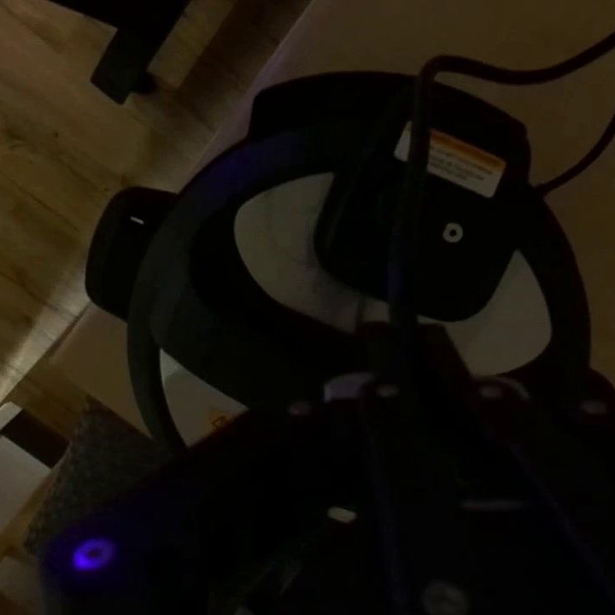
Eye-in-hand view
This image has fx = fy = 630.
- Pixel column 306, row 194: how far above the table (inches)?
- It's 10.0 inches up.
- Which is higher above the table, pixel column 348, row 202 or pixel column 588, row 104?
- It's pixel column 348, row 202.
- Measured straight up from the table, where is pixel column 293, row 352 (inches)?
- Its height is 11.6 inches.
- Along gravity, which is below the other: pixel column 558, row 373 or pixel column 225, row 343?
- It's pixel column 558, row 373.
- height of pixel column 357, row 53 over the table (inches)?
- Its height is 0.0 inches.
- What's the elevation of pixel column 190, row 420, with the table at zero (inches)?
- Its height is 10.1 inches.
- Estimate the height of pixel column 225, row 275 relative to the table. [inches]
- It's 10.6 inches up.
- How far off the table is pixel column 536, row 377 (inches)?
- It's 10.1 inches up.
